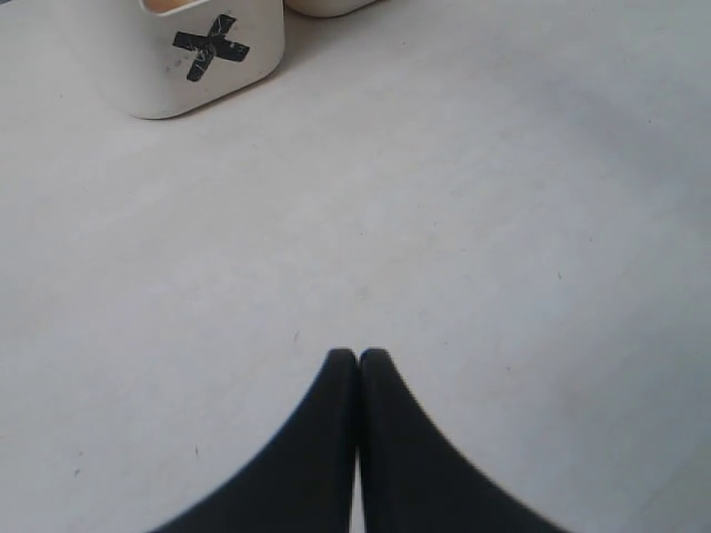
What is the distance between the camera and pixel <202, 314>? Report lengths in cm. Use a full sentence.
The camera is separated from pixel <202, 314> by 34.6 cm.

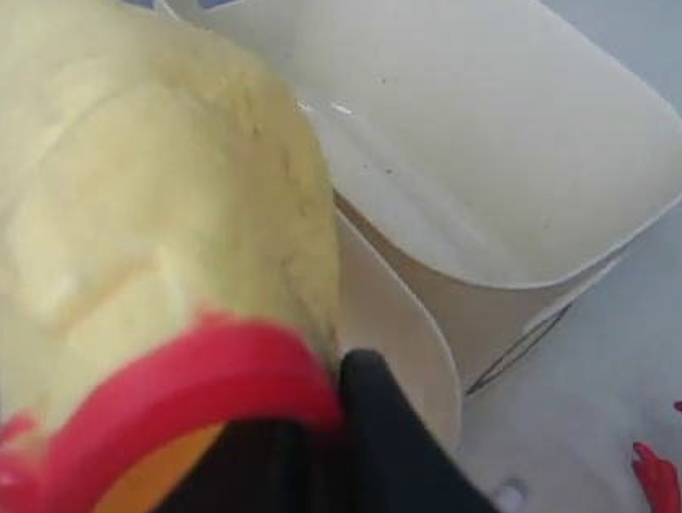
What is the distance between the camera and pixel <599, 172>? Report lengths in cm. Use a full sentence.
The camera is separated from pixel <599, 172> by 41.6 cm.

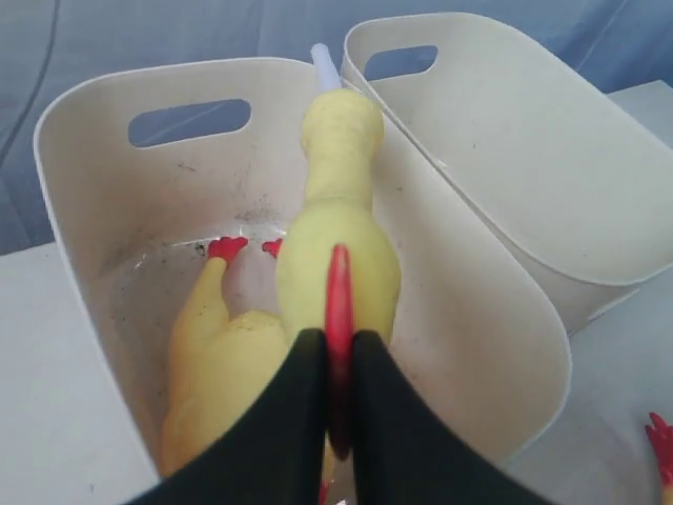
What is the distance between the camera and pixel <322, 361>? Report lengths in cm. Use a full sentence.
The camera is separated from pixel <322, 361> by 9.9 cm.

